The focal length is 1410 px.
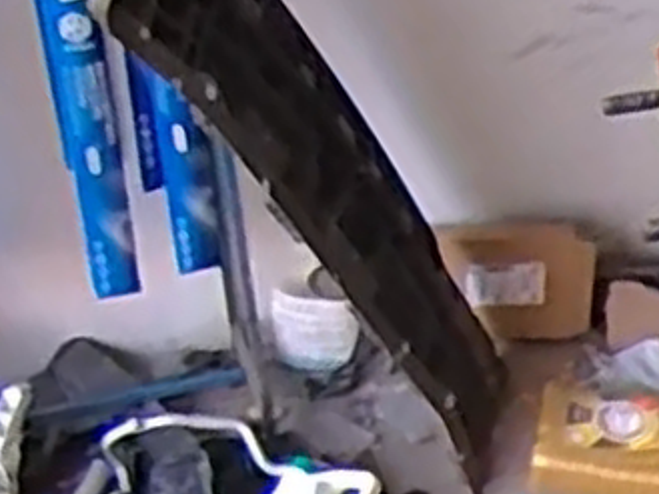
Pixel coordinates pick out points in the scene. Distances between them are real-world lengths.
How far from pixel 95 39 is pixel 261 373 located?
2.335ft

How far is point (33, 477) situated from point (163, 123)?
590mm

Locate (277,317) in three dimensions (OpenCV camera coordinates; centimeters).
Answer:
(-8.0, 10.8, 219.0)

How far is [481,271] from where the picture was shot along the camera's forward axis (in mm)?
2173

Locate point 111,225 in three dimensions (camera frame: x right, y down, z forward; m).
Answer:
(-0.289, -0.028, 1.914)

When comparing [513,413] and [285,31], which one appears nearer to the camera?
[285,31]

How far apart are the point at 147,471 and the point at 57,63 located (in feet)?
1.895

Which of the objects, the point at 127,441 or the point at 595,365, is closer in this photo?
the point at 127,441

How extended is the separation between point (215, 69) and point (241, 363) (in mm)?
845

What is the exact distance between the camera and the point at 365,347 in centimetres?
216.9

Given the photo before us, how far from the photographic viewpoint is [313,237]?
1.700m

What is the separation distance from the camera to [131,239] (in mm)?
1904

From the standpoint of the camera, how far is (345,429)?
7.130 feet

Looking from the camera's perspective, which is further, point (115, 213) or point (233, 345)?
point (233, 345)

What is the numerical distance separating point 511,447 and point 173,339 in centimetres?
54.3

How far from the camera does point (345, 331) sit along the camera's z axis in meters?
2.173

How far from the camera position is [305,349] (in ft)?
7.220

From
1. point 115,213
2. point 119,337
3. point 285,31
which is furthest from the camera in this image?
point 119,337

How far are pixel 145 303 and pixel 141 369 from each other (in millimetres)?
175

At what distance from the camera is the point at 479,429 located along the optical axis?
213.5cm

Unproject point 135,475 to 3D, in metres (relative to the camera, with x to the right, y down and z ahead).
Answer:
(-0.270, 0.319, 1.988)

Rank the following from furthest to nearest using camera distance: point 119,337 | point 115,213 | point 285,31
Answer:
point 119,337 → point 115,213 → point 285,31

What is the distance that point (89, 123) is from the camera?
1893 millimetres
